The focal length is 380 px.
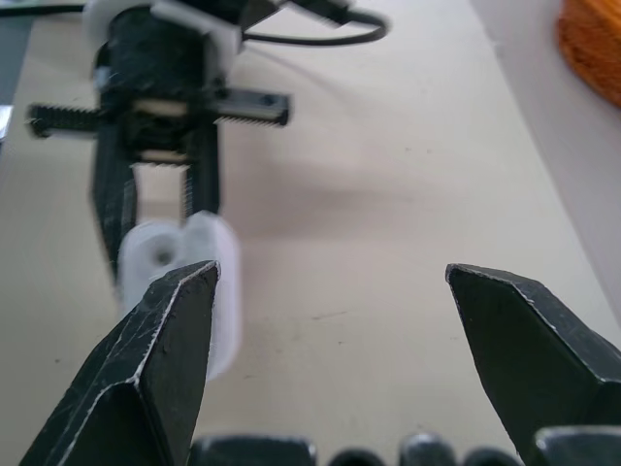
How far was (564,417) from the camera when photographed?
63 millimetres

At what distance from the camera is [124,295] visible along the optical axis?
0.117 meters

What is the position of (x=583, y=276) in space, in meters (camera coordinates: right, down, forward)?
(0.186, 0.029, 0.259)

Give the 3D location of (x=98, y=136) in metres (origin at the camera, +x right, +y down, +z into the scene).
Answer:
(-0.077, -0.035, 0.136)

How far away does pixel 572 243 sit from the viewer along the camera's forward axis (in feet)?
0.888

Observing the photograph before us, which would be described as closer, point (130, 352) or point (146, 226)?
point (130, 352)

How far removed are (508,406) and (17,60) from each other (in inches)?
11.65

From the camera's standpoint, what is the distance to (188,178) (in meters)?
0.144

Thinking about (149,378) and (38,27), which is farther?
(38,27)

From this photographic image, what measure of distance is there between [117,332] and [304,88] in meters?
0.239

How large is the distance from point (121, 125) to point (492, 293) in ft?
0.441

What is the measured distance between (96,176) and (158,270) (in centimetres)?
4.2

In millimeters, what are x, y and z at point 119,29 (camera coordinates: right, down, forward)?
(-71, -75, 139)

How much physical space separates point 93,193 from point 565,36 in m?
0.457

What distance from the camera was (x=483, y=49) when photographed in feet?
1.156

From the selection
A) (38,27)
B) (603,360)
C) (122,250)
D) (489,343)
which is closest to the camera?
(603,360)

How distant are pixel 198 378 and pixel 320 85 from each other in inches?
9.45

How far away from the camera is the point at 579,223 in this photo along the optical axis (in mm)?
282

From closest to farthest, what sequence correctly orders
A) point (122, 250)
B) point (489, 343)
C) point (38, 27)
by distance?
point (489, 343) → point (122, 250) → point (38, 27)

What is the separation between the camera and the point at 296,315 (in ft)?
0.664

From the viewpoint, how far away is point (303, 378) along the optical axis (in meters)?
0.188

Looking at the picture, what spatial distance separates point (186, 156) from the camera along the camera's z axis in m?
0.154

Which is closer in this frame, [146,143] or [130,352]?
[130,352]
